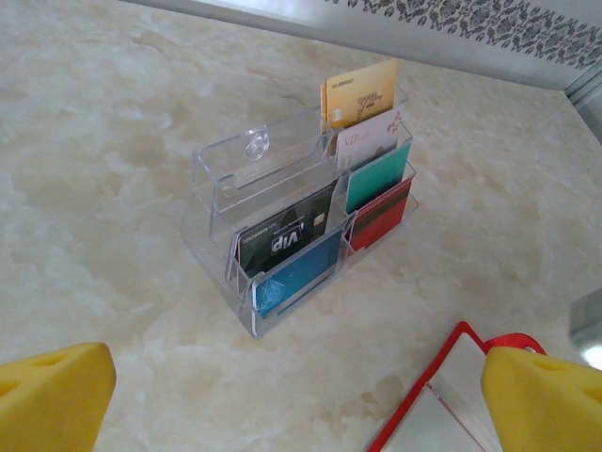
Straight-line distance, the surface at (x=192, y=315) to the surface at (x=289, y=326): seven centimetres.
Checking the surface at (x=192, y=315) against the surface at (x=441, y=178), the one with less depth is the surface at (x=192, y=315).
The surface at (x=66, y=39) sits thirty-four centimetres from the camera.
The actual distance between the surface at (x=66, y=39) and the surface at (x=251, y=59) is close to eighteen centimetres.
